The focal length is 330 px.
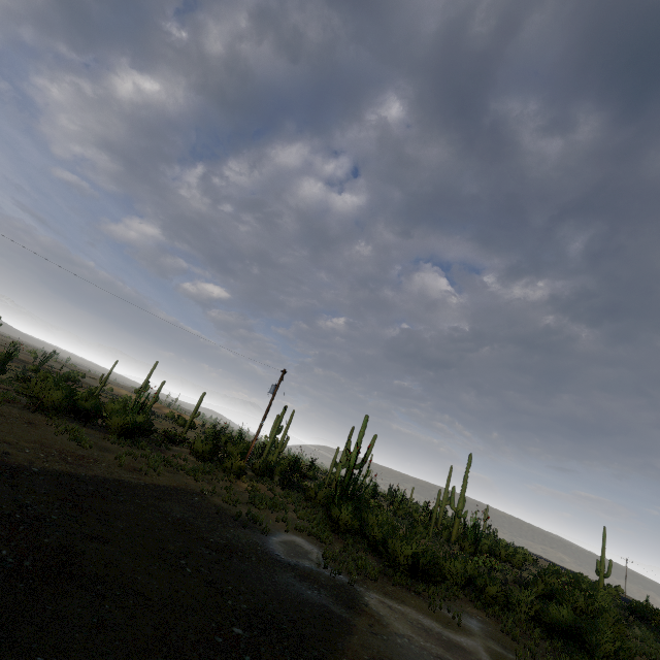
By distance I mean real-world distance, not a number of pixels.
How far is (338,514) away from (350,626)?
11.1 metres

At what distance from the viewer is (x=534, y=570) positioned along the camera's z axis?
47.5m

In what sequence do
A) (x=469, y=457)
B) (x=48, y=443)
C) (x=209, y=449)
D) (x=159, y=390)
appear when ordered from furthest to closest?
(x=159, y=390) → (x=469, y=457) → (x=209, y=449) → (x=48, y=443)

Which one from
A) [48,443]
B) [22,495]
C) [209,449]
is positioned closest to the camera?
[22,495]

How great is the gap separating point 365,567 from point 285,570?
4.90 m

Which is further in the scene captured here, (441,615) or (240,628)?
(441,615)

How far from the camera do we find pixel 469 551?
109 feet

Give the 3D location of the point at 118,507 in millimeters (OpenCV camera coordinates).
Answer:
(-5770, 4843, 8984)

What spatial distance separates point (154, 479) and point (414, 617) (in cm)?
1114

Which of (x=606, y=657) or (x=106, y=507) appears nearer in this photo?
(x=106, y=507)

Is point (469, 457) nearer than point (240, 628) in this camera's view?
No

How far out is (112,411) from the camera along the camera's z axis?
20.8 meters

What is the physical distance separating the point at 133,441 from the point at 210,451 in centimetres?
476

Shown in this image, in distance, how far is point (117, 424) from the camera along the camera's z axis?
18.3 meters

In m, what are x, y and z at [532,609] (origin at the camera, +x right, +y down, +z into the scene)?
(9.55, 13.20, 15.55)

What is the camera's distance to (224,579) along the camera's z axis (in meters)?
7.52

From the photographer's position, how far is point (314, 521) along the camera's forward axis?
18828 mm

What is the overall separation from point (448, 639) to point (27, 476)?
12.5 metres

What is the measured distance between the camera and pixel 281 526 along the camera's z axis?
49.3 feet

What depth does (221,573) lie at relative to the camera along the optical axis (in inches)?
304

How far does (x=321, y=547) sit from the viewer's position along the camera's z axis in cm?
1439

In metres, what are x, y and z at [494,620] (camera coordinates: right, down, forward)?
(7.00, 12.35, 14.04)

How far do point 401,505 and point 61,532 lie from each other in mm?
60367
